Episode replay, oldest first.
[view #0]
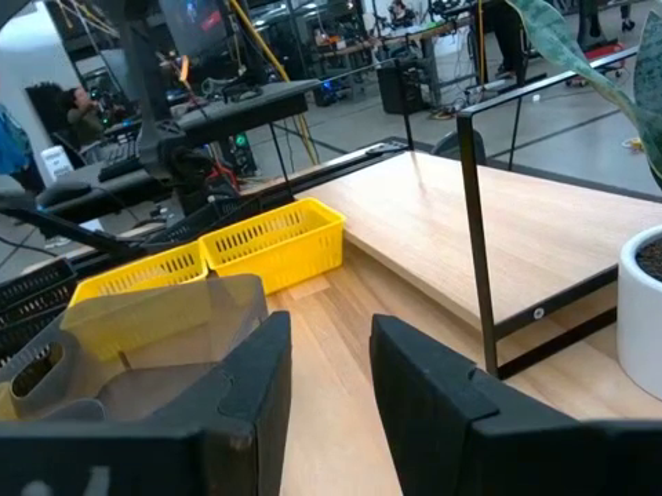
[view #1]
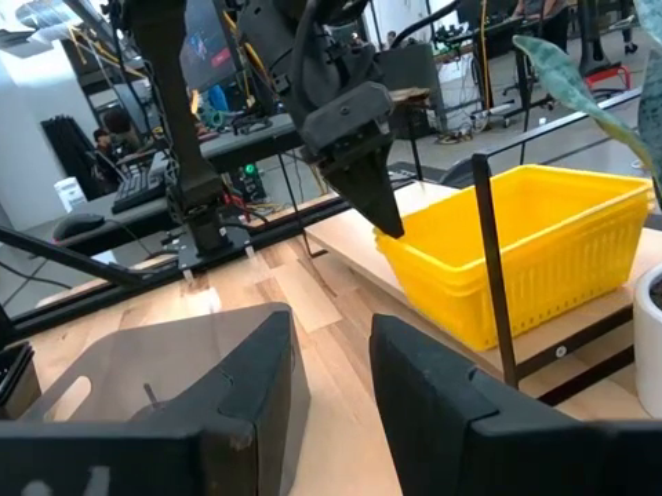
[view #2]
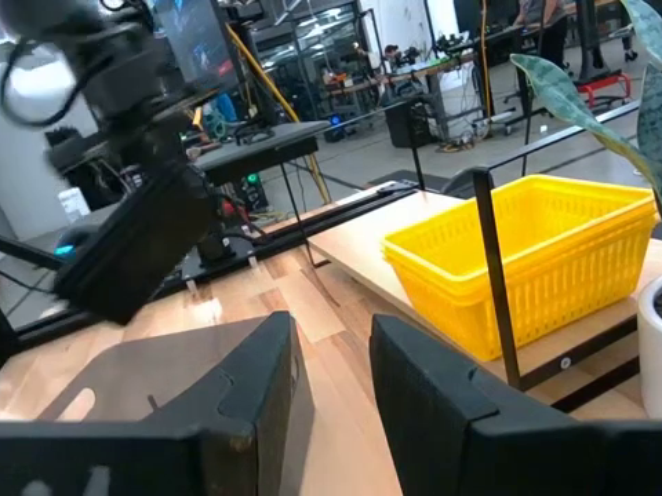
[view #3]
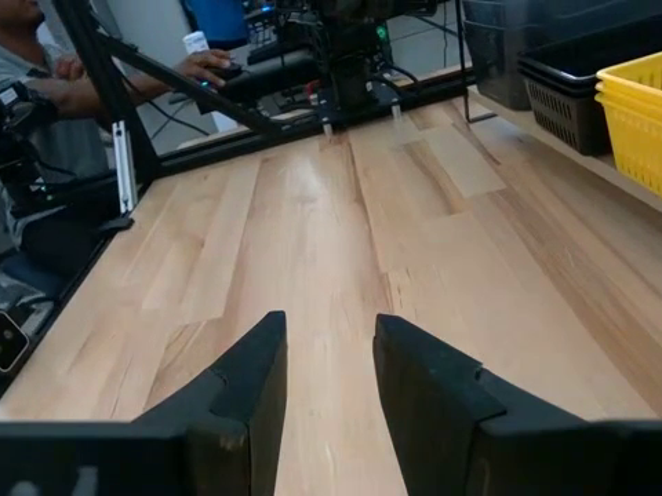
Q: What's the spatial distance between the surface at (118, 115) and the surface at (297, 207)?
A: Approx. 37.4 centimeters.
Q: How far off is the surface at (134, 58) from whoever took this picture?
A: Approx. 64.3 centimeters.
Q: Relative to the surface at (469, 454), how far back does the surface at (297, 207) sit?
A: Approx. 44.6 centimeters.
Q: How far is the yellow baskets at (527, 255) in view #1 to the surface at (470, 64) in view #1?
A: Approx. 365.2 centimeters.
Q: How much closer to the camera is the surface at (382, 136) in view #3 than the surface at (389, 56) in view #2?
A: 318.8 centimeters.
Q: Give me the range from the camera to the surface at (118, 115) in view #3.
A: Approx. 67.5 centimeters.
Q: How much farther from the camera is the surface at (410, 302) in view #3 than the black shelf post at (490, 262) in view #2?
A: 9.2 centimeters.
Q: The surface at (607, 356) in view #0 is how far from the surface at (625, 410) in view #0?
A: Approx. 4.5 centimeters.
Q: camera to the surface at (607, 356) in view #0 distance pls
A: Approx. 30.6 centimeters.
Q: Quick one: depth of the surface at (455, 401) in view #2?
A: Approx. 6.6 centimeters.
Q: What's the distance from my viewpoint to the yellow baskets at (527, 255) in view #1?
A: Approx. 27.4 centimeters.
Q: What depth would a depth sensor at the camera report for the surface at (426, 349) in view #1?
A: Approx. 8.5 centimeters.
